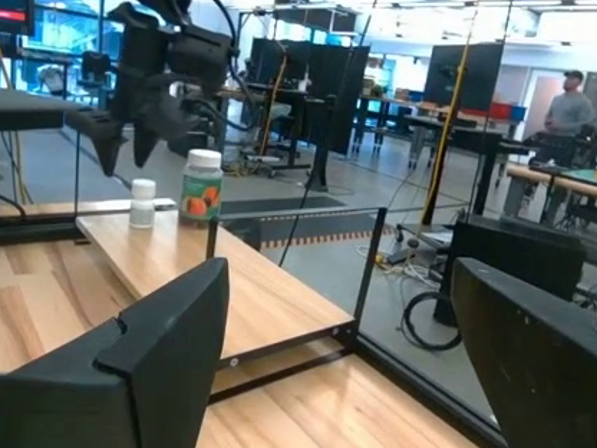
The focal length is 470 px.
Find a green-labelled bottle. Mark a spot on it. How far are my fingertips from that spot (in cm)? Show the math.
Where the fingertips would meet: at (347, 274), depth ≈ 10.9 cm
Green-labelled bottle: at (200, 185), depth ≈ 70.8 cm
Forward = object depth - fingertip depth = 70.8 - 10.9 = 59.9 cm
Right of the fingertips ≈ -16.5 cm
Down from the fingertips ≈ -3.3 cm
Distance = √(forward² + right² + down²) = √(59.9² + (-16.5)² + (-3.3)²) = 62.2 cm
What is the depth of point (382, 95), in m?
4.438
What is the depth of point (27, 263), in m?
0.622
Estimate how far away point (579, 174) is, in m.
2.487
